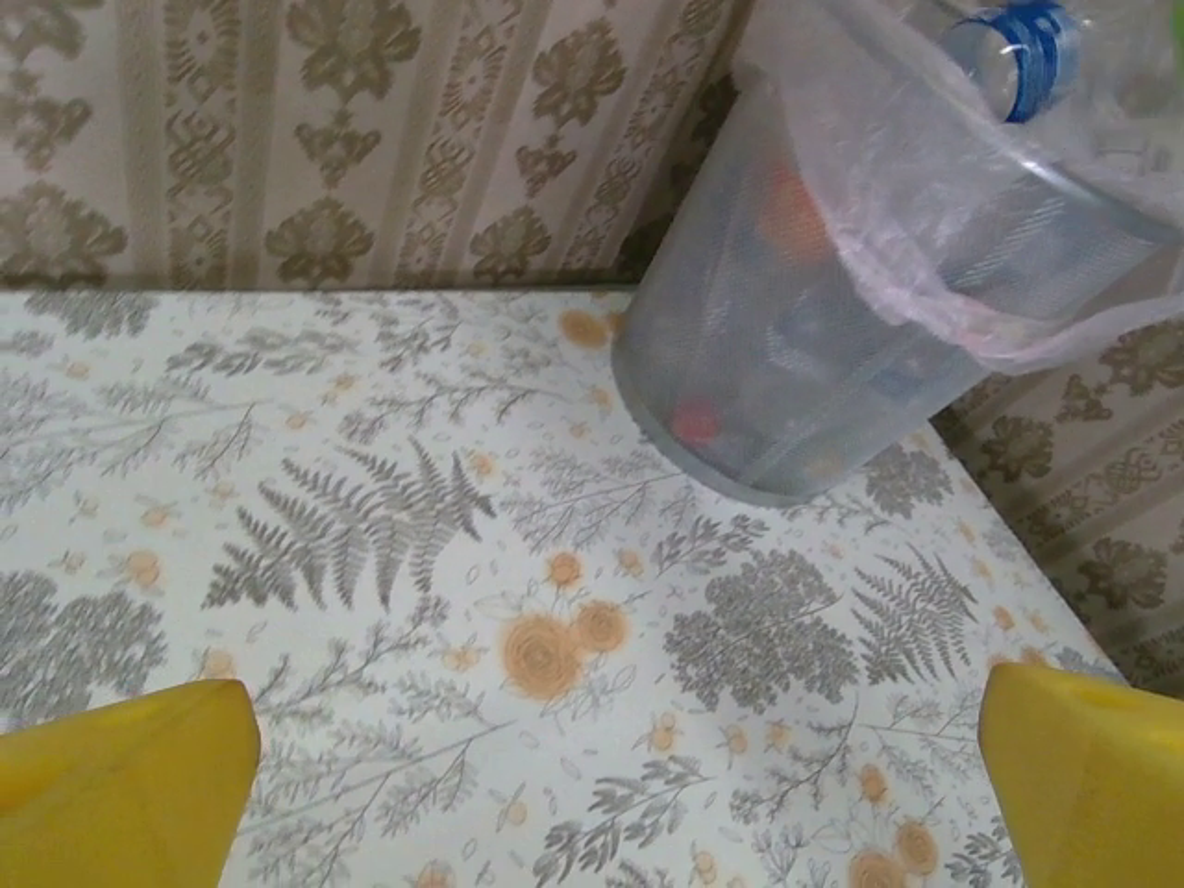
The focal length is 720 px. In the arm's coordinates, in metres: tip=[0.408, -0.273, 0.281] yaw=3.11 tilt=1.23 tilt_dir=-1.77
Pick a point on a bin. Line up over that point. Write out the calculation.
Bin: pixel (796, 352)
Spot straight below the gripper: below the picture
Offset right in the picture: about 0.173 m
Offset up in the picture: about 0.278 m
Picture right, in the arm's axes = (cos(yaw), sin(yaw)) = (cos(3.11), sin(3.11)) = (-1.000, 0.032)
Picture up, in the arm's axes = (-sin(yaw), cos(yaw)) = (-0.032, -1.000)
Move = offset right * picture right + offset up * picture up = 0.173 * (-1.000, 0.032) + 0.278 * (-0.032, -1.000) = (-0.182, -0.272) m
Target = tip + move = (0.408, -0.273) + (-0.182, -0.272) = (0.226, -0.545) m
Length of the move = sqrt((-0.182)^2 + (-0.272)^2) = 0.327 m
Lined up before the move (within 0.02 m)? 0.327 >= 0.02, so no
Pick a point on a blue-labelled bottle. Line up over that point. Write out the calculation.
Blue-labelled bottle: pixel (1027, 47)
Spot straight below the gripper: below the picture
Offset right in the picture: about 0.209 m
Offset up in the picture: about 0.347 m
Picture right, in the arm's axes = (cos(yaw), sin(yaw)) = (cos(3.11), sin(3.11)) = (-1.000, 0.032)
Picture up, in the arm's axes = (-sin(yaw), cos(yaw)) = (-0.032, -1.000)
Move = offset right * picture right + offset up * picture up = 0.209 * (-1.000, 0.032) + 0.347 * (-0.032, -1.000) = (-0.220, -0.340) m
Target = tip + move = (0.408, -0.273) + (-0.220, -0.340) = (0.188, -0.613) m
Length of the move = sqrt((-0.220)^2 + (-0.340)^2) = 0.405 m
Lined up before the move (within 0.02 m)? 0.405 >= 0.02, so no
